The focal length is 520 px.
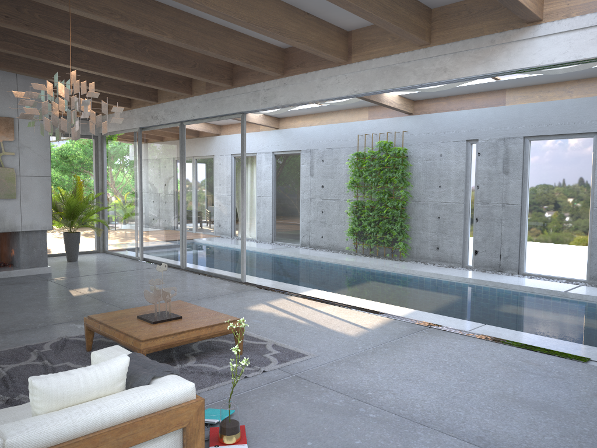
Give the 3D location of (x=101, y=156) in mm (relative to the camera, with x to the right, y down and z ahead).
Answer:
(-4513, -1544, 11858)

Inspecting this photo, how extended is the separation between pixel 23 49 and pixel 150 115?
3149mm

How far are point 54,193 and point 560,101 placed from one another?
1014 centimetres

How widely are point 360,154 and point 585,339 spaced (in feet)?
22.0

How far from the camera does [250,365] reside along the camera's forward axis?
14.8 feet

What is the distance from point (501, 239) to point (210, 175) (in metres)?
5.44

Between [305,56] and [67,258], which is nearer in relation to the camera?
[305,56]

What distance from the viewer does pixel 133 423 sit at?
8.39 feet

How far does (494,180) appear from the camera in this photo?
31.5 feet

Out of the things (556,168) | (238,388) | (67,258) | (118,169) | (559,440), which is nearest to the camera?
(559,440)

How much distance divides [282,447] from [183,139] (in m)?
7.29

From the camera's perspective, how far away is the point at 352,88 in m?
6.46

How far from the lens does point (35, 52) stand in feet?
23.6

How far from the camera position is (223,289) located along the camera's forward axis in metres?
7.89

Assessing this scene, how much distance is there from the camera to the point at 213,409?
3.62 metres

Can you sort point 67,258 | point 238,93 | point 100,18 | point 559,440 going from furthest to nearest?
1. point 67,258
2. point 238,93
3. point 100,18
4. point 559,440

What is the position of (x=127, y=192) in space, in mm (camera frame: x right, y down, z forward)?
(-3656, -679, 11047)

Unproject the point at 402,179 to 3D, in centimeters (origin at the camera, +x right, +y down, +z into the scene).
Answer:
(220, -94, 1091)

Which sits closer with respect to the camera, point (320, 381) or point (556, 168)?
point (320, 381)

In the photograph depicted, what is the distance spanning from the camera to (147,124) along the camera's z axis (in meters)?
10.2

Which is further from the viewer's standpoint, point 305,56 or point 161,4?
point 305,56

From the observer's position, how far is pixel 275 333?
5558 millimetres

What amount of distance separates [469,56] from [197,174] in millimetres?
5382
